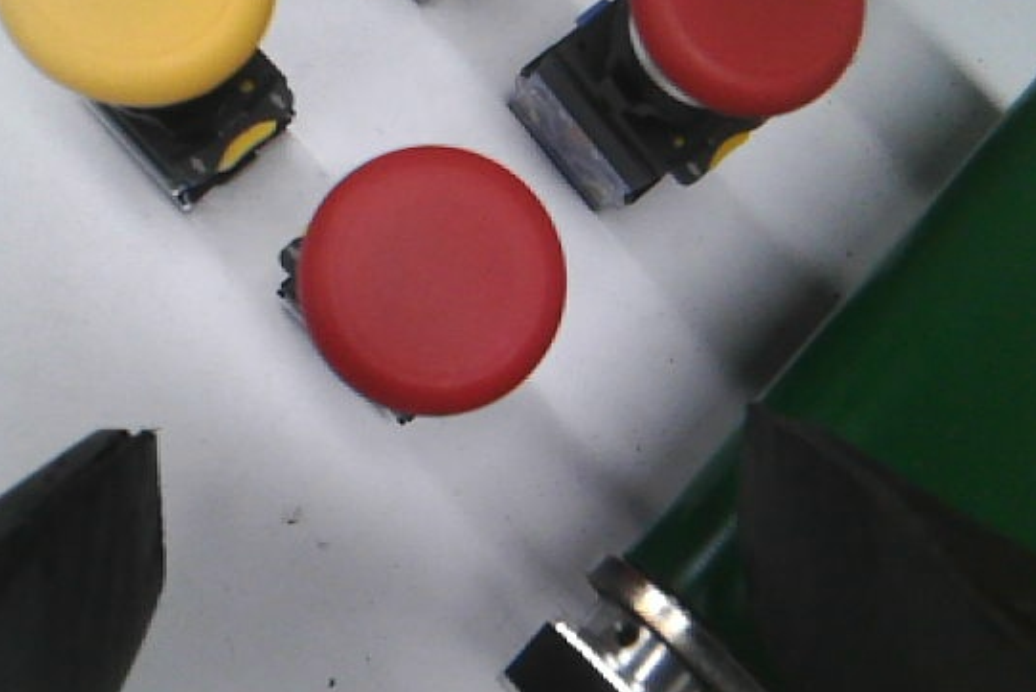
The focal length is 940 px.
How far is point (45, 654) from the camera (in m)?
0.084
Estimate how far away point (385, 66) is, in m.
0.212
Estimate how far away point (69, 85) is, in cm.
12.8
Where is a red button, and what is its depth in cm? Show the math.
Position in the image: (433, 273)
Edges: (338, 186), (526, 374)
Span in pixels = √((526 - 338)² + (374 - 186)²) = 266 px
True span ≈ 3.7 cm
Distance = focal length · true span / span in pixels = 940 · 3.7 / 266 = 13.1 cm
